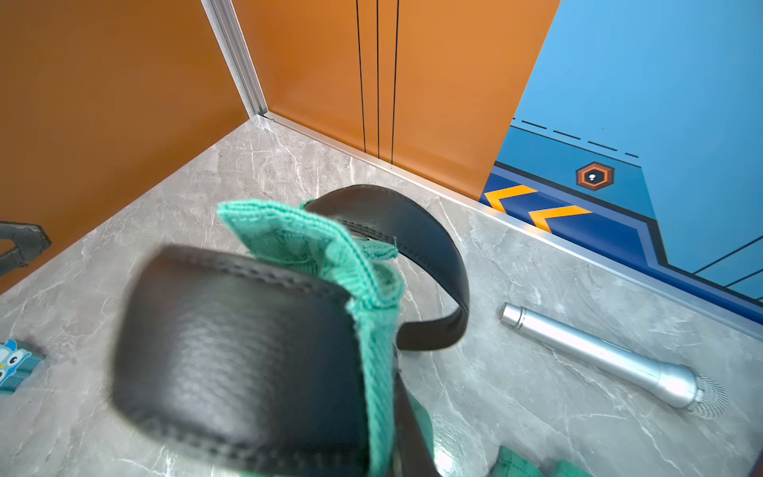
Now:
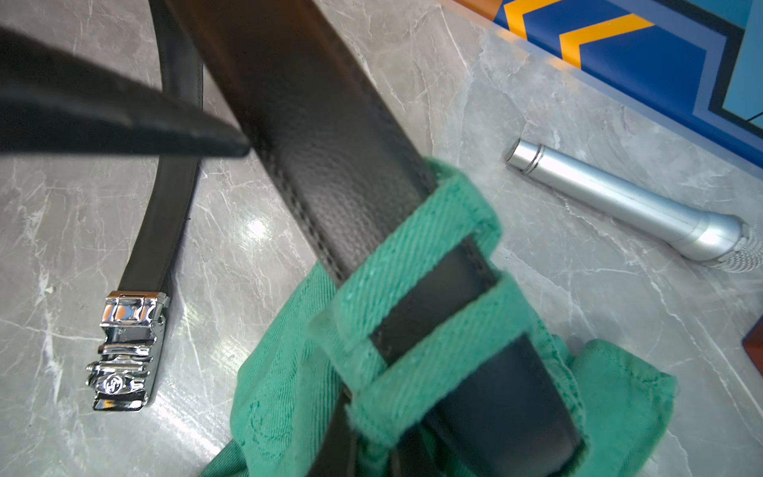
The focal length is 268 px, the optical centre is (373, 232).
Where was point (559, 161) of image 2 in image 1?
[539, 320]
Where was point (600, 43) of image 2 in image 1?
[559, 219]
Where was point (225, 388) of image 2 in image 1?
out of view
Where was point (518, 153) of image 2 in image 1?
[506, 314]
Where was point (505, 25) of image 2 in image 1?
[487, 204]
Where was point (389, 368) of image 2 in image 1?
moved
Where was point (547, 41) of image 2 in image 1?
[521, 214]
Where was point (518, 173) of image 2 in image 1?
[511, 328]
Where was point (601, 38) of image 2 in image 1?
[559, 216]
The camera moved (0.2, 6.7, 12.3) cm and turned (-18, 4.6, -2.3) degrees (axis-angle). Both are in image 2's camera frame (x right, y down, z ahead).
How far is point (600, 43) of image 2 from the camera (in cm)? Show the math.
Same point in image 1: (559, 219)
Lens distortion: small, but non-square pixels can throw off triangulation
Depth: about 34.1 cm
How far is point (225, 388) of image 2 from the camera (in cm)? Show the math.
Same point in image 1: out of view, so can't triangulate
Depth: about 21.9 cm
